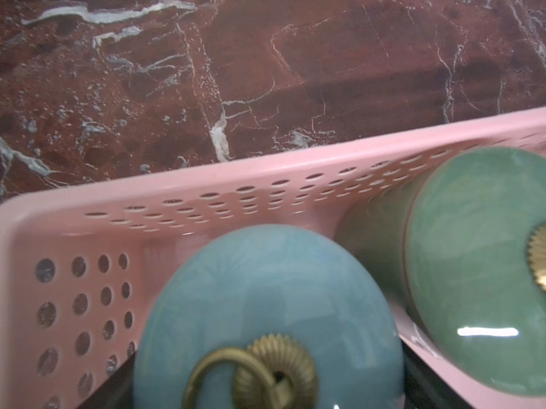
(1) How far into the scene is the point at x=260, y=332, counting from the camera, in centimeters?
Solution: ~6.2 cm
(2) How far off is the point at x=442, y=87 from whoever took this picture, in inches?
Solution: ~7.4 in
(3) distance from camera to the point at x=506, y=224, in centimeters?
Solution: ~7.2 cm
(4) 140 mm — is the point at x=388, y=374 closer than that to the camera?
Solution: Yes
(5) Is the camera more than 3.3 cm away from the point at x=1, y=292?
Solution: Yes
